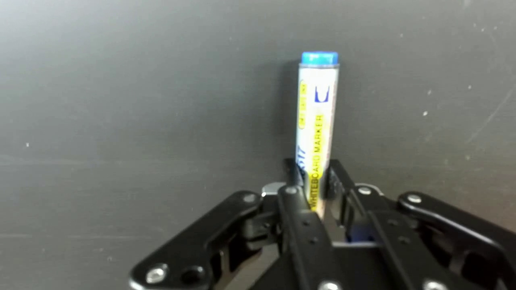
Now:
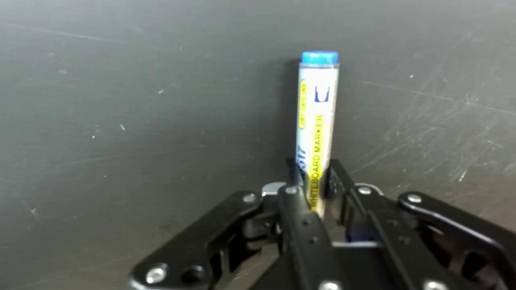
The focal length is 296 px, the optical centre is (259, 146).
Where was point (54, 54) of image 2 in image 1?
[101, 250]
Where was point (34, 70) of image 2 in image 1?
[89, 260]
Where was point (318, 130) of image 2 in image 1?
moved
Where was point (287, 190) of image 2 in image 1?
on the gripper
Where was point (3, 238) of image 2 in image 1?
out of view
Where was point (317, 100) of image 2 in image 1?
moved
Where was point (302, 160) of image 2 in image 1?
moved
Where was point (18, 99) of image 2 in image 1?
[78, 277]
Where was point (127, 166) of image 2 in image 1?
out of view
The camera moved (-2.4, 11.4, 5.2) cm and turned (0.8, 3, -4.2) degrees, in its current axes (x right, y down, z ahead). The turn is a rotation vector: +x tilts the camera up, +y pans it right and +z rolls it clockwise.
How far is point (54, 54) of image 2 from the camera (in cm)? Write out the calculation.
In image 1: (101, 250)
Lens distortion: small
Corrected for the turn = (101, 250) rotated by (-0.8, -3, 4.2) degrees = (72, 245)
Shift in y = 245 - 54 = 191 px
Pixels from centre = 245 - 146 = 99 px
Depth = (focal length * move down - pixels from centre * move ahead) / shift = (296 * 11.4 - 99 * 5.2) / 191 = (3374.4 - 514.8) / 191 = 2859.6 / 191 = 15.0 cm
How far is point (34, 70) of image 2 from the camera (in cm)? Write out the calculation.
In image 1: (89, 260)
Lens distortion: small
Corrected for the turn = (89, 260) rotated by (-0.8, -3, 4.2) degrees = (58, 255)
Shift in y = 255 - 70 = 185 px
Pixels from centre = 255 - 146 = 109 px
Depth = (focal length * move down - pixels from centre * move ahead) / shift = (296 * 11.4 - 109 * 5.2) / 185 = (3374.4 - 566.8) / 185 = 2807.6 / 185 = 15.2 cm
